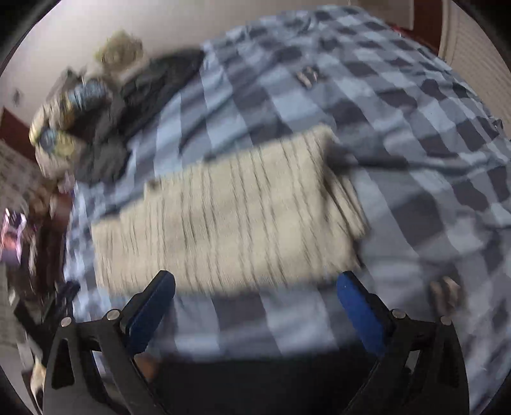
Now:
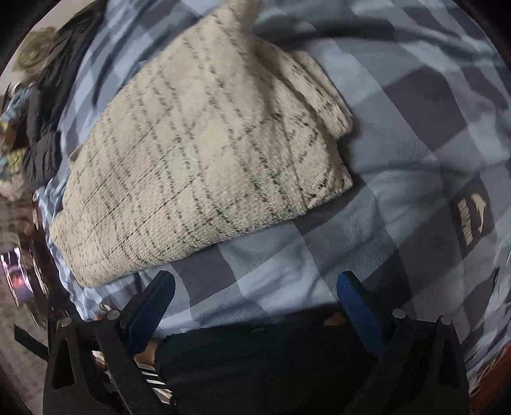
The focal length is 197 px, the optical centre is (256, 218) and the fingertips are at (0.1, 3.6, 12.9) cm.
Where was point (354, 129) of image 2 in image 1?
[367, 235]
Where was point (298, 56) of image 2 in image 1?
[343, 180]
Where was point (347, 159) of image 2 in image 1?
[359, 251]
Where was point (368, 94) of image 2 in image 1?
[380, 213]
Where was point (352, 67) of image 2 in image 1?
[374, 192]
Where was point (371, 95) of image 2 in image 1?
[382, 214]
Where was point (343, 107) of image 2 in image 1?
[363, 219]
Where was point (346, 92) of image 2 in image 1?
[367, 209]
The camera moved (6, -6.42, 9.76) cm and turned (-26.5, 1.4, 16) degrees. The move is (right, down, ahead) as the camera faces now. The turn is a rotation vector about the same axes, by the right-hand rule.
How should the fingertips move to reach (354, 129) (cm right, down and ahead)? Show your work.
In image 1: (367, 235)
Lens distortion: too large to triangulate
Depth by eye ≈ 16.6 cm
Right of the camera ≈ 9.9 cm
Down from the camera ≈ -9.0 cm
From the fingertips = (right, down, depth) − fingertips = (9.9, -9.0, 16.6) − (0.1, 3.6, 12.9) = (9.8, -12.6, 3.7) cm
If I closed now, would that point be between the fingertips? no
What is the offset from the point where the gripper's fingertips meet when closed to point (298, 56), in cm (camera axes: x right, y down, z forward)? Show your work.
In image 1: (343, 180)
Lens distortion: significant, but it mostly cancels in the depth
Corrected for the turn = (343, 180) rotated by (26.5, -1.4, -16) degrees = (328, 38)
Shift in x = 328 − 298 = 30 px
Pixels from centre = 328 − 256 = 72 px
Depth = (focal length × move right − pixels from centre × move ahead) / shift = (197 × 6 − 72 × 9.76) / 30 = (1182 − 702.72) / 30 = 479.28 / 30 = 16.0 cm
Right of the camera ≈ 4.6 cm
Down from the camera ≈ -17.9 cm
From the fingertips = (right, down, depth) − fingertips = (4.6, -17.9, 16.0) − (0.1, 3.6, 12.9) = (4.5, -21.5, 3.1) cm
If I closed now, would that point be between the fingertips? no
